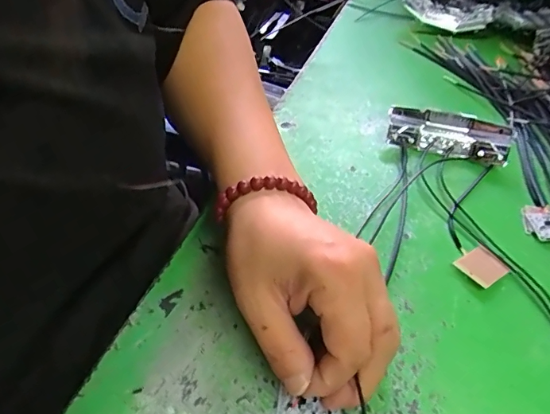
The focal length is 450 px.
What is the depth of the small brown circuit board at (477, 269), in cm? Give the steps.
Endpoints: (465, 253), (497, 281)
Actual span ~ 2.7 cm
Apparent span = sqrt((497 - 465)**2 + (281 - 253)**2) = 43 px
Distance from the camera = focal length * actual span / apparent span = 450 * 2.7 / 43 = 28.3 cm
